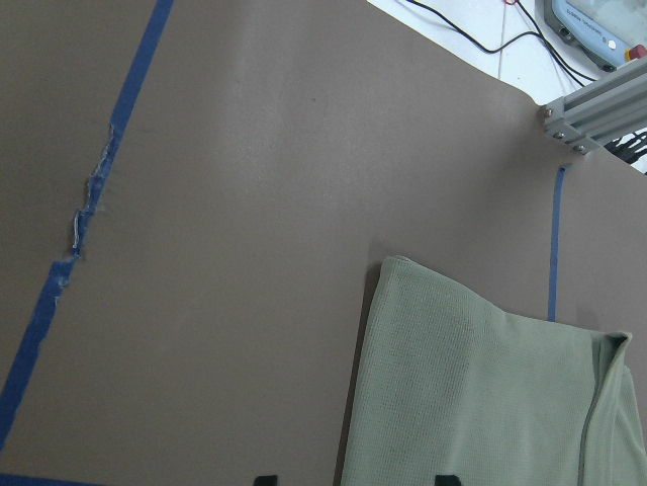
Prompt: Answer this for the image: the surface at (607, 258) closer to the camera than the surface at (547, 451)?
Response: nope

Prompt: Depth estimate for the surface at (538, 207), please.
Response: 45.9 cm

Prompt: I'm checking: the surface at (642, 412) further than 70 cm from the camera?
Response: nope

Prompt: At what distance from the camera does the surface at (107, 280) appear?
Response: 26.7 cm

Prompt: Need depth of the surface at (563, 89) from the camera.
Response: 70.3 cm

